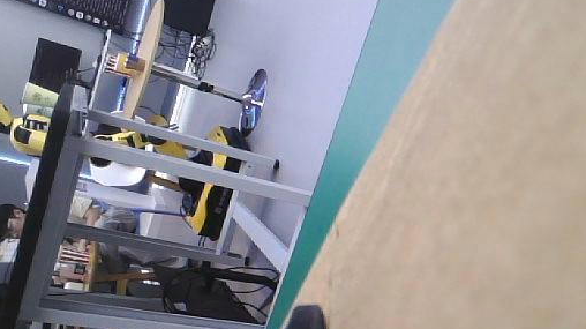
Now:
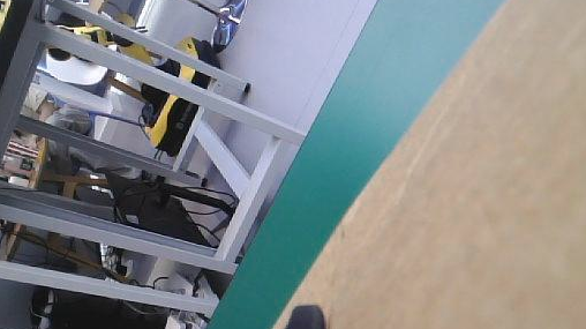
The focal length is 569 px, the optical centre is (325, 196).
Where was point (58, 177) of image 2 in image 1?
[110, 276]
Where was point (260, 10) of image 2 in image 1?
[279, 91]
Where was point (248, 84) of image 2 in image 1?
[277, 161]
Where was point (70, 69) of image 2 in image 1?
[113, 173]
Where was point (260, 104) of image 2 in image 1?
[288, 178]
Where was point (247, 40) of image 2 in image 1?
[271, 121]
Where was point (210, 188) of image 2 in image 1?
[253, 266]
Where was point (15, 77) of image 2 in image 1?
[60, 189]
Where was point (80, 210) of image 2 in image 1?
[133, 305]
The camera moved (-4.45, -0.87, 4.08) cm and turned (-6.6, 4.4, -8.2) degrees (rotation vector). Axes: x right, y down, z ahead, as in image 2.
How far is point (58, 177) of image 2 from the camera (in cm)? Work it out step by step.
Match in image 1: (110, 276)
Lens distortion: small
Corrected for the turn = (110, 276) rotated by (6.6, -4.4, 8.2) degrees = (55, 176)
Shift in x = 55 − 58 = -3 px, too small to triangulate
Depth by eye ≈ 328.9 cm
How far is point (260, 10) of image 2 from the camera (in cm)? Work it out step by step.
Match in image 1: (279, 91)
Lens distortion: small
Corrected for the turn = (279, 91) rotated by (6.6, -4.4, 8.2) degrees = (254, 11)
Shift in x = 254 − 260 = -6 px, too small to triangulate
Depth by eye ≈ 338.1 cm
